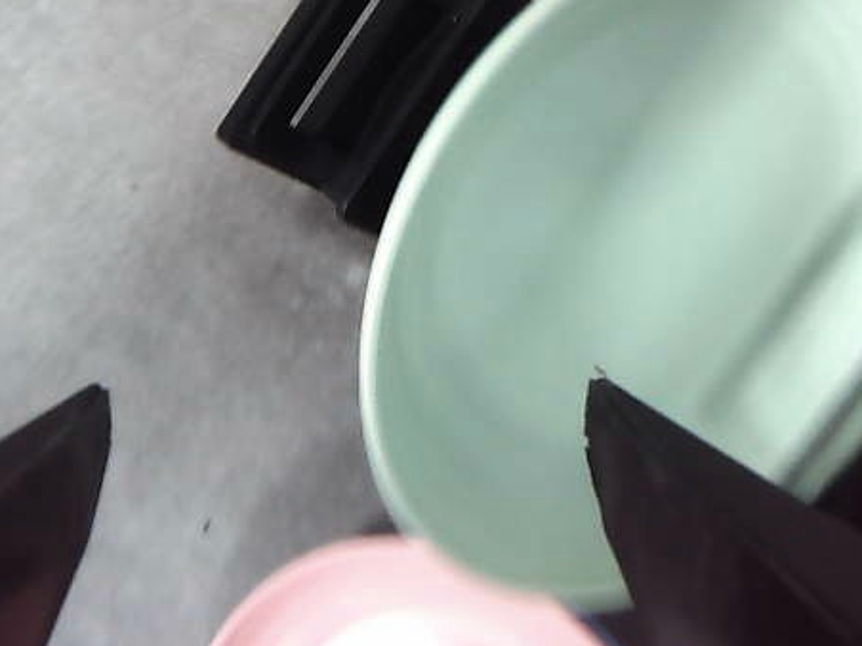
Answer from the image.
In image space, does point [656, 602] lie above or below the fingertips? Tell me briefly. In the image, point [656, 602] is below the fingertips.
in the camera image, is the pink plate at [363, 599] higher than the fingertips No.
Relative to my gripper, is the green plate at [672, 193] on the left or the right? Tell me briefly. From what I can see, right.
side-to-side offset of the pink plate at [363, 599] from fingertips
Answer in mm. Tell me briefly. From here, 6 mm right.
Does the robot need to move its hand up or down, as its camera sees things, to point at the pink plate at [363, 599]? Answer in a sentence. Go down to aim at the pink plate at [363, 599].
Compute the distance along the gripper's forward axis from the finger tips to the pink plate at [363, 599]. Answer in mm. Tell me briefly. Roughly 157 mm ahead of the tips.
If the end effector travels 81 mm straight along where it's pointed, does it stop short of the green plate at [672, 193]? Yes.
